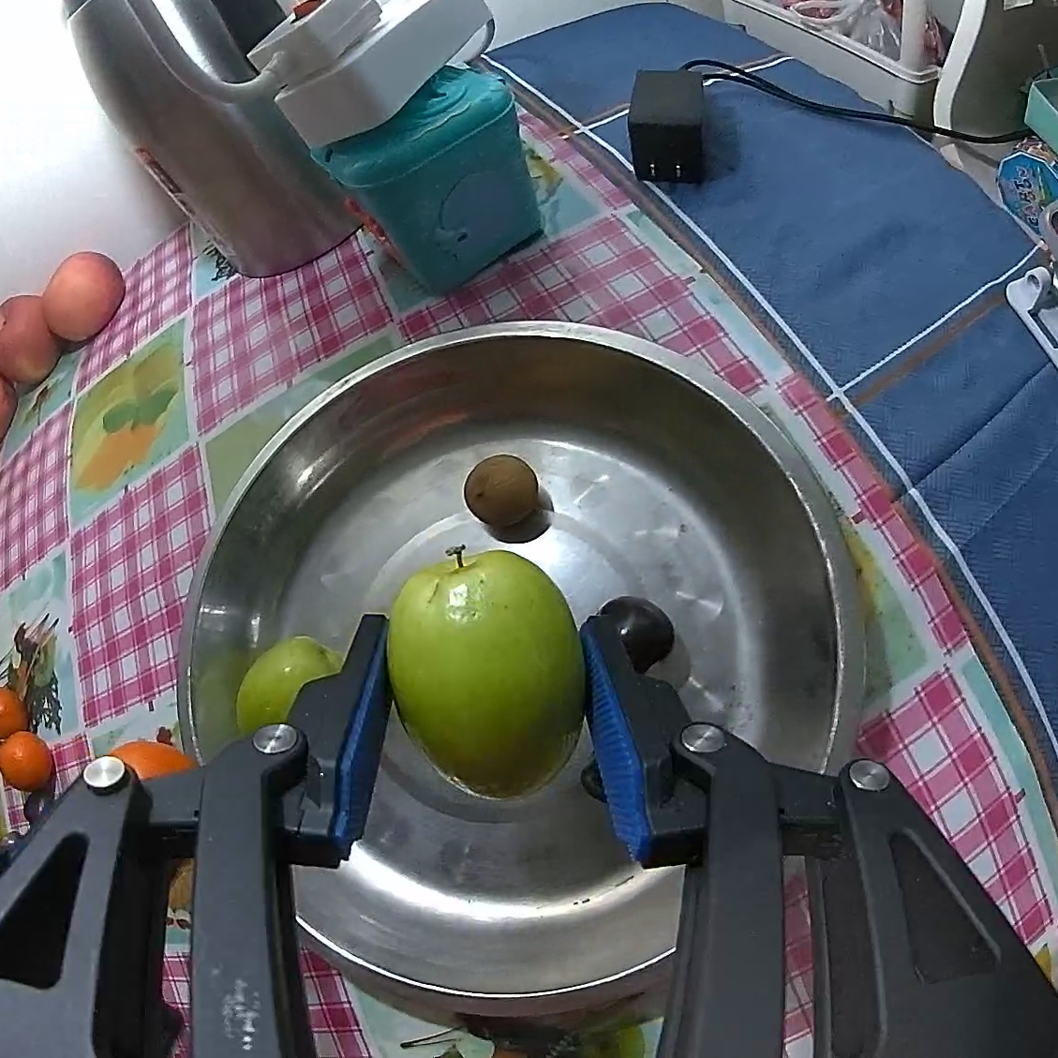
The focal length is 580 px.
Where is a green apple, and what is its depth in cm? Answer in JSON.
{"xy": [485, 653], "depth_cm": 9.4}
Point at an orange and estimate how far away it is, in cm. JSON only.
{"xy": [22, 759], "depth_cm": 20.8}
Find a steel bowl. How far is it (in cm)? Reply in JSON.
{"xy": [465, 903], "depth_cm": 15.6}
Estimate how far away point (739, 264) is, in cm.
22.3
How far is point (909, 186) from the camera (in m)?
0.212
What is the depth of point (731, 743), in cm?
7.3
